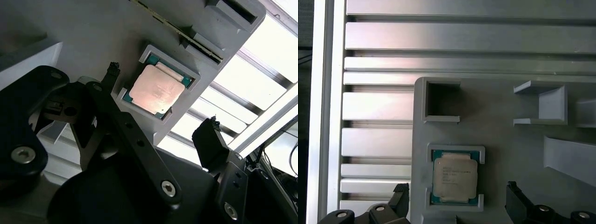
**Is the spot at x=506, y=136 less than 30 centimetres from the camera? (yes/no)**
yes

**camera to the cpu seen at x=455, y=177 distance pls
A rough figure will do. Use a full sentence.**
From where the picture was taken, the cpu seen at x=455, y=177 is about 18 centimetres away.

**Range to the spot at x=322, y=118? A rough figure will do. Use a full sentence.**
The range from the camera to the spot at x=322, y=118 is 21 centimetres.

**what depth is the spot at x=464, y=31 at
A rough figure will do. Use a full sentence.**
The spot at x=464, y=31 has a depth from the camera of 21 centimetres.

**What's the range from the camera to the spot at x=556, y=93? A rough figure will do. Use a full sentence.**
In camera coordinates, the spot at x=556, y=93 has a depth of 17 centimetres.

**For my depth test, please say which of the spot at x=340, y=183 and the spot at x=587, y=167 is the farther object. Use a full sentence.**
Measured from the camera, the farther of the spot at x=340, y=183 and the spot at x=587, y=167 is the spot at x=340, y=183.

